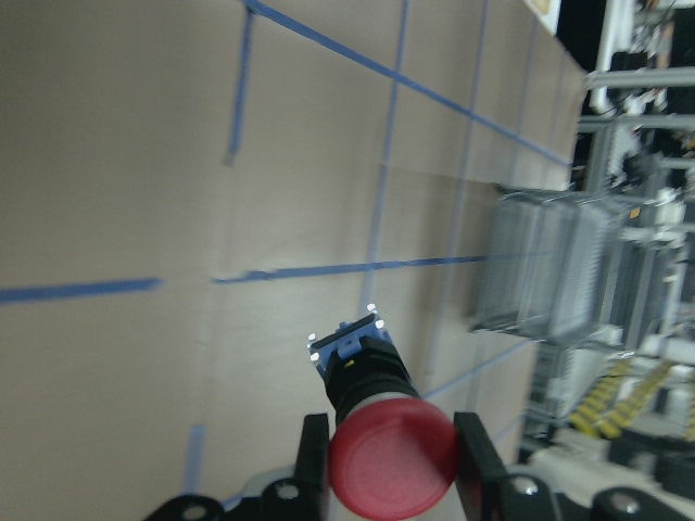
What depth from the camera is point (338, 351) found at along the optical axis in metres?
0.188

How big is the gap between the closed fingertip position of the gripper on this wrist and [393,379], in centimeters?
2.0

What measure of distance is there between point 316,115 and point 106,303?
303mm

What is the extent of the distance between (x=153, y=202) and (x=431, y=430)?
0.350m

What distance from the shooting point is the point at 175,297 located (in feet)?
1.514

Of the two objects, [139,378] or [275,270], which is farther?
[275,270]

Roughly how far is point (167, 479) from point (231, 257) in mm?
236

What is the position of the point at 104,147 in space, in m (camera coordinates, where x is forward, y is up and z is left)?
(0.369, 0.085, 0.180)

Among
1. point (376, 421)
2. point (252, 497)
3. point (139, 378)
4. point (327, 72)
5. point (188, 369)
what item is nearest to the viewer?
point (252, 497)

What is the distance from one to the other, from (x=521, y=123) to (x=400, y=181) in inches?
20.44

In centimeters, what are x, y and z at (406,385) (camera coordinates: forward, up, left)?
(16.1, -3.9, -1.8)

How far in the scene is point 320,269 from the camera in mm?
652

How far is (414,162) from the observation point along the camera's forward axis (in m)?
0.800

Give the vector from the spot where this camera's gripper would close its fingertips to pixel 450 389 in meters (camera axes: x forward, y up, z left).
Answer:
(0.964, -0.225, -0.210)

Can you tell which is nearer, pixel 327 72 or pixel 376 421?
pixel 376 421

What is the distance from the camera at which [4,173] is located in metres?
0.318

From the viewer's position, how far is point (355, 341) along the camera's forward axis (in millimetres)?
193

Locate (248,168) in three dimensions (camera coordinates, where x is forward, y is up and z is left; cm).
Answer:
(50.0, 9.3, 10.1)

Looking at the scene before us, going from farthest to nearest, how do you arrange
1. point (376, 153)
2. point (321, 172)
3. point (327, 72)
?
point (376, 153) > point (321, 172) > point (327, 72)

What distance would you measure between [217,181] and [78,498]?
300 mm

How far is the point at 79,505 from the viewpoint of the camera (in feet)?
1.410

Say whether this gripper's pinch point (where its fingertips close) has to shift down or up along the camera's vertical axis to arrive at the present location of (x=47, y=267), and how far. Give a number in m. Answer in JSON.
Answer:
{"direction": "up", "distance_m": 0.054}

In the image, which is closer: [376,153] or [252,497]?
[252,497]

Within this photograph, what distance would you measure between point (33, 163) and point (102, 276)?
10.0cm

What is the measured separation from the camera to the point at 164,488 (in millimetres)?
512

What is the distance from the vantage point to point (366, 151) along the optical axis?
679mm

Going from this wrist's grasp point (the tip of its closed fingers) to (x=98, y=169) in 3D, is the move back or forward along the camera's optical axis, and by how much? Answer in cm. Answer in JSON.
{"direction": "forward", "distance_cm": 20.8}
